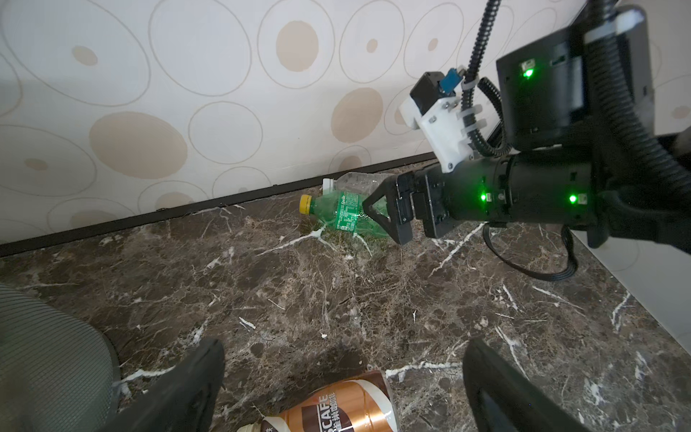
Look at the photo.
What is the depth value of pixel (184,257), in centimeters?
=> Its depth is about 35.7 cm.
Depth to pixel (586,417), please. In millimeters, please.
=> It's about 317 mm away.
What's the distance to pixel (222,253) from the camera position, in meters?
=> I'd estimate 0.369 m.
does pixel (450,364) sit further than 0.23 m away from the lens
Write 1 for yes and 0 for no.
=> 1
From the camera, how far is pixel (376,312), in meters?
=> Somewhere near 0.353 m.
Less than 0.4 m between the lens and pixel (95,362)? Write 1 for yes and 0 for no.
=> 1
